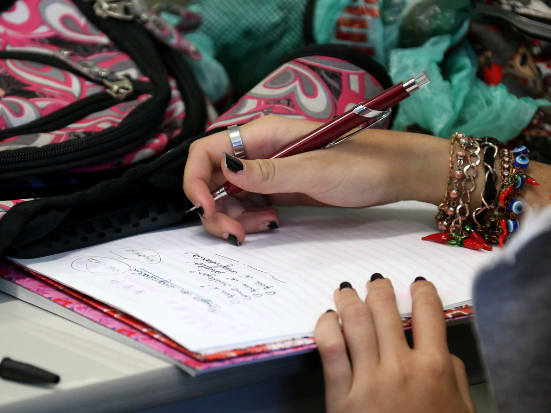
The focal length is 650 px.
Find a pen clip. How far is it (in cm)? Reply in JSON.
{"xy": [372, 121], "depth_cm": 37.0}
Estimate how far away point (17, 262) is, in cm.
34.4
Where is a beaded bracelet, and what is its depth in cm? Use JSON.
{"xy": [495, 205], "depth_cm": 39.1}
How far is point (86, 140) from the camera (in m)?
0.363
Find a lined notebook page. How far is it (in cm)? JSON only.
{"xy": [264, 272], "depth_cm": 33.5}
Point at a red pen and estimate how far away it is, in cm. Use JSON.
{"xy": [343, 125], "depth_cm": 36.6}
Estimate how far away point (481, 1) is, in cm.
49.8
